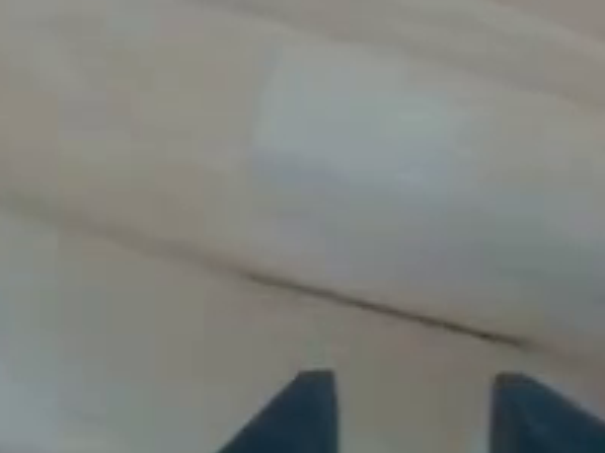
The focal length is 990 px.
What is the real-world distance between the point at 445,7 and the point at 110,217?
0.263 feet

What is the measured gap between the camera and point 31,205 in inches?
7.37

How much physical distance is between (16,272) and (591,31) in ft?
0.414

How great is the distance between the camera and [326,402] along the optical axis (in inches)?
3.81

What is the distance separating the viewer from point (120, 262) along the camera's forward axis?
188 millimetres

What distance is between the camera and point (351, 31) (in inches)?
7.92

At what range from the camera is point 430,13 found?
0.670ft

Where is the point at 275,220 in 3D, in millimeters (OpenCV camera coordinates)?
(-5, -1, 193)

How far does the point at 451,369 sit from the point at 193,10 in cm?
8.7

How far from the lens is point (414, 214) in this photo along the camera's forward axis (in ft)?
0.647

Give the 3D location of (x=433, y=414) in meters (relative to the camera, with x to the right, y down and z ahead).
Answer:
(0.026, 0.037, 0.192)

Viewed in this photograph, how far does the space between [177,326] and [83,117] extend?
44mm

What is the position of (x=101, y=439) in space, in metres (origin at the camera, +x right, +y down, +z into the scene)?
(-0.037, 0.039, 0.183)

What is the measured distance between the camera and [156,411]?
185 millimetres

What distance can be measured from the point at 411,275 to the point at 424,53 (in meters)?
0.046

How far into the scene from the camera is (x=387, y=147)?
199 mm

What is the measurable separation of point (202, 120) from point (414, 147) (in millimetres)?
43

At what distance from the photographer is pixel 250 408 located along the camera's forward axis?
0.614ft
